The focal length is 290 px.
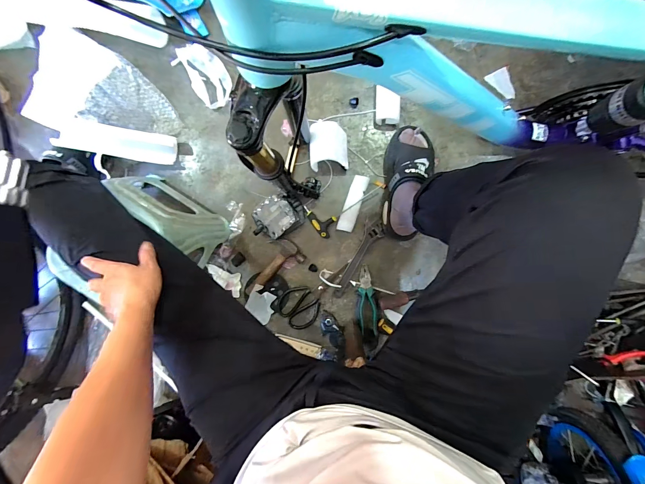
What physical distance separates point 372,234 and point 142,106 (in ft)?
2.252

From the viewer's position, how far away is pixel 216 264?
2.596ft

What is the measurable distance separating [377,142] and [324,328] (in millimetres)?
511

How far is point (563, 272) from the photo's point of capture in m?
0.279

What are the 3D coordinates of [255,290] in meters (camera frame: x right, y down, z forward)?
(-0.172, 0.123, 0.752)

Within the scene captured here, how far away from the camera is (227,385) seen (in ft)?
1.467

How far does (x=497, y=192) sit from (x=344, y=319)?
22.63 inches

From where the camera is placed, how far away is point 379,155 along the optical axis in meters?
0.764

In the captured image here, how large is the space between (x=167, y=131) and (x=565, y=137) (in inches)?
34.81

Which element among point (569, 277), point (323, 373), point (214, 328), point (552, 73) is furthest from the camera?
point (552, 73)

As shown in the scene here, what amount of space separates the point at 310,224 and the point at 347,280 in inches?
6.94

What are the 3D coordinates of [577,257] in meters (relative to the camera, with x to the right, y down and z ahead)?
(0.237, 0.014, 0.274)

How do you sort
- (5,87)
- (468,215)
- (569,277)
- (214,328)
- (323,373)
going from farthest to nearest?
(5,87), (214,328), (323,373), (468,215), (569,277)

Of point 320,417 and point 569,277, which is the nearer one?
point 569,277

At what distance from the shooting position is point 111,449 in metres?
0.264

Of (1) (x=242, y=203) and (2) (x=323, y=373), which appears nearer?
(2) (x=323, y=373)

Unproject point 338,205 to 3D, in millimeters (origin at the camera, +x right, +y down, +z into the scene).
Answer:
(41, -96, 775)

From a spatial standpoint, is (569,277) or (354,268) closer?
(569,277)

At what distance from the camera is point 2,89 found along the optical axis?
795 mm

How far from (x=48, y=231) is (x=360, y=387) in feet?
1.786

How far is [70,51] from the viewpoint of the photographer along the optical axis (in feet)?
2.416

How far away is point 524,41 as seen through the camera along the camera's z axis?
0.736 feet

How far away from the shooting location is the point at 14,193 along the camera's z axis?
0.102 metres
